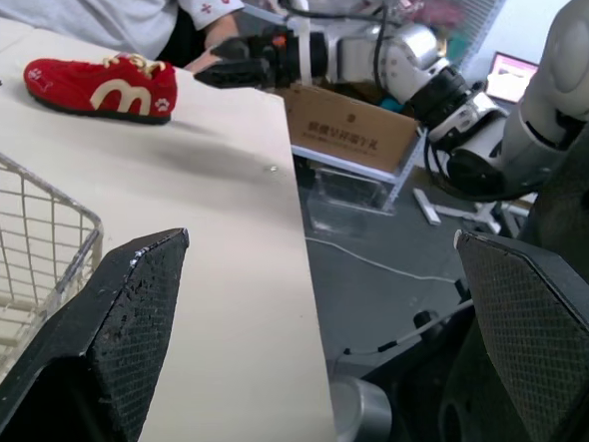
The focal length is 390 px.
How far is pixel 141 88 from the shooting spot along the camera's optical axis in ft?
1.466

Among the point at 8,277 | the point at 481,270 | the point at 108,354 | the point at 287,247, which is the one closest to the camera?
the point at 108,354

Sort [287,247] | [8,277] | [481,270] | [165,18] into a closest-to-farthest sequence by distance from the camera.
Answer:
1. [481,270]
2. [8,277]
3. [287,247]
4. [165,18]

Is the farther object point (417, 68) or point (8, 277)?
point (417, 68)

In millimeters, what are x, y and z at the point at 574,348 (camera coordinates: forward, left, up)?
(63, -45, -20)

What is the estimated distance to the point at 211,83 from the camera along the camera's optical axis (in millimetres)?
419

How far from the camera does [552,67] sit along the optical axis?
11.98 inches

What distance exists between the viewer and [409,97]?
41.5 centimetres

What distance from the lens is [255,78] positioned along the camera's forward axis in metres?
0.413

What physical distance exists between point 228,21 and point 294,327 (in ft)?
3.150

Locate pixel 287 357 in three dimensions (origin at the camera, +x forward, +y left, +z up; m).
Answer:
(0.287, 0.005, -0.099)

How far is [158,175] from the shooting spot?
1.333 feet

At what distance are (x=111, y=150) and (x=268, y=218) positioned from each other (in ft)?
0.598

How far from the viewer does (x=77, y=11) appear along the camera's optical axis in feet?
2.716

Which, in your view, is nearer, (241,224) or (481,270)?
(481,270)

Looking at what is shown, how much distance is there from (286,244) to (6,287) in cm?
22.5

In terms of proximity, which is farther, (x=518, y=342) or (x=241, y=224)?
(x=241, y=224)

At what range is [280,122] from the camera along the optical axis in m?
0.610

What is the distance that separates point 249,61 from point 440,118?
0.209 metres

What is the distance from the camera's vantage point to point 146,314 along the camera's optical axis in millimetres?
74

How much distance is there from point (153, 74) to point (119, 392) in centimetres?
48.0

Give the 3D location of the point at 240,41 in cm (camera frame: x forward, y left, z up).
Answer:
(44.0, 6.1, 20.4)

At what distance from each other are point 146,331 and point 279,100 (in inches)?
25.48
